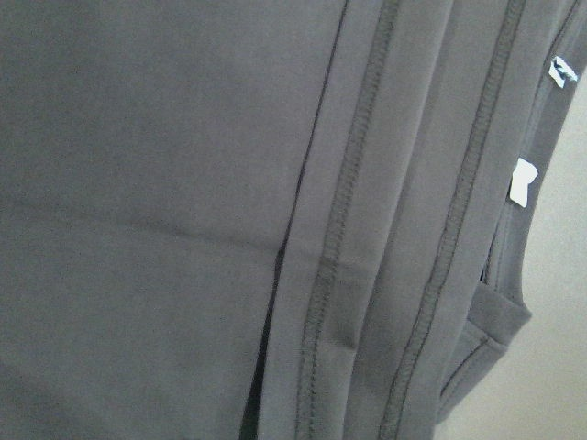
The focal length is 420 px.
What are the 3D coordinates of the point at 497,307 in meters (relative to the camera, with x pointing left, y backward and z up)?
(-0.088, -0.183, -0.038)

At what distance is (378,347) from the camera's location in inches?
6.66

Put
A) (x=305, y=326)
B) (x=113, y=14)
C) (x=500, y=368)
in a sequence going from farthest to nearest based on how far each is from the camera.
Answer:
(x=500, y=368), (x=305, y=326), (x=113, y=14)

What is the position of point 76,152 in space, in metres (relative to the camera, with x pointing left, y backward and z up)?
(0.069, -0.134, 0.021)

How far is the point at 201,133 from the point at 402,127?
7.8 cm

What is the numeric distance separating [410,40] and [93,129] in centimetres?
12.2

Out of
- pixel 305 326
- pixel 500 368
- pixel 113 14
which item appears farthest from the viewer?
pixel 500 368

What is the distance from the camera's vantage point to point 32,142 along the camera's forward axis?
0.428 feet

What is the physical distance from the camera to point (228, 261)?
0.150 meters

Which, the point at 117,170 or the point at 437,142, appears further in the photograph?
the point at 437,142

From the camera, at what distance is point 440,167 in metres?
0.174

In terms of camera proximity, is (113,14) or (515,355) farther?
(515,355)

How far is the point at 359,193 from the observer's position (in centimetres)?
16.3

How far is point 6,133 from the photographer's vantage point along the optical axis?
0.128 metres

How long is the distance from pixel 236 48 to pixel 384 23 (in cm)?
6.0

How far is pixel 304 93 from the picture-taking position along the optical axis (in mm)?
156

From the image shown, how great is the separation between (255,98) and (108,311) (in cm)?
8.8

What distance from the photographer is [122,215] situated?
139 mm

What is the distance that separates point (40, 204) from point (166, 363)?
0.066 metres

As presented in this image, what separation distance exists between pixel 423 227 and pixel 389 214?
0.017m

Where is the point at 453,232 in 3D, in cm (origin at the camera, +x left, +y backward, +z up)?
(-6.6, -17.7, -0.6)

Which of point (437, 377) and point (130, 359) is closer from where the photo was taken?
point (130, 359)

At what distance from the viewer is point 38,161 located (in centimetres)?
13.1
